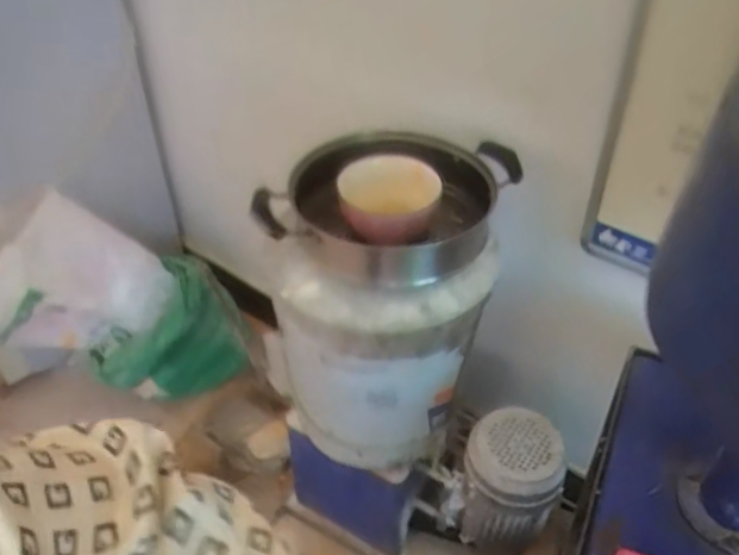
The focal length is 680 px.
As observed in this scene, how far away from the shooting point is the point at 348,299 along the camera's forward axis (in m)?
0.95

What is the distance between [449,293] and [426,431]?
1.157ft

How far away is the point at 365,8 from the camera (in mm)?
1112

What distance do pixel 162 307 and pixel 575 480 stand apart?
3.754ft

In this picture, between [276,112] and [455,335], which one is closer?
[455,335]

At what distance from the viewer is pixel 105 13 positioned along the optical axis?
0.95m

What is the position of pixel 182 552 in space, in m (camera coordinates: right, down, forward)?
(-0.084, 0.123, 0.307)

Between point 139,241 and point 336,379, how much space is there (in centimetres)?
86.8

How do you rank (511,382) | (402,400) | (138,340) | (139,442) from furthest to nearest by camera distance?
(138,340)
(511,382)
(402,400)
(139,442)

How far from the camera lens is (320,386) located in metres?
1.13

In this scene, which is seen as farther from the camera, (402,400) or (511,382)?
(511,382)

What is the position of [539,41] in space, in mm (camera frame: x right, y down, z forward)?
(354, -491, 1413)

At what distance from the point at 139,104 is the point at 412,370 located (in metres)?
0.67

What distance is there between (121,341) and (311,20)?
1099 millimetres

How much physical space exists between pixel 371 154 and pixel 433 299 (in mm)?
272

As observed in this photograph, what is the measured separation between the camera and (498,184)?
3.385 feet

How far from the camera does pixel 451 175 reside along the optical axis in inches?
40.93

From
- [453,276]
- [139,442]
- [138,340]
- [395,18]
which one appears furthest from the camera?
[138,340]

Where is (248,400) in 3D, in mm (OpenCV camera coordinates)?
(-310, 315, 1753)

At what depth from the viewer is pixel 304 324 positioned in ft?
3.35

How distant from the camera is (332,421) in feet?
3.96

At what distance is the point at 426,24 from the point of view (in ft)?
4.05

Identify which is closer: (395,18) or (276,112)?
(395,18)
